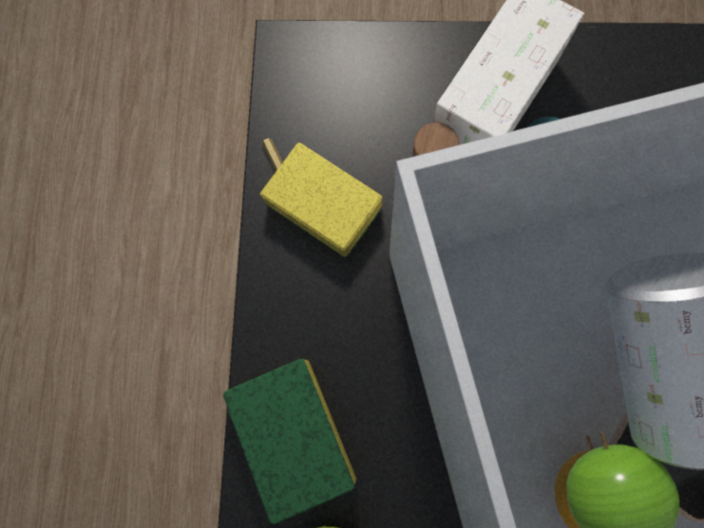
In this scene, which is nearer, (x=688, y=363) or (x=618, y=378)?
(x=688, y=363)

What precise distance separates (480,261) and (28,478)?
1332 mm

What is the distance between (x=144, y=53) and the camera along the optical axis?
1.581 metres

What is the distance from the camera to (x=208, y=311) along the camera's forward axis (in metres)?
1.435

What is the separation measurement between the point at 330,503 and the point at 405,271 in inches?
8.18

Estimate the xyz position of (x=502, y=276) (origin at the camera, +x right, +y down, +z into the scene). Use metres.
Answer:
(0.126, 0.011, 0.495)

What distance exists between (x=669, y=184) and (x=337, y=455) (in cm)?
34.2

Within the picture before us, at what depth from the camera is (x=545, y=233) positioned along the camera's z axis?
50.0 cm

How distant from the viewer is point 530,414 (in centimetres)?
47.2

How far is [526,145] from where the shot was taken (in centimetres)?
29.6

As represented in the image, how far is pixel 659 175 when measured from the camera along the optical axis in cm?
43.5

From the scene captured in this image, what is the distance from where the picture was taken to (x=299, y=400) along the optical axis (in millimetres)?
452

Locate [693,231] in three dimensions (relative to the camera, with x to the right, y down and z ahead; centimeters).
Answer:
(28.7, -2.8, 49.5)

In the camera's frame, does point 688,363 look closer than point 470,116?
Yes

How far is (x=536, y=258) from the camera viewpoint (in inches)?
19.54

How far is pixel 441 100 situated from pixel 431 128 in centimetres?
2.3

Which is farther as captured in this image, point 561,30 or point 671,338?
point 561,30
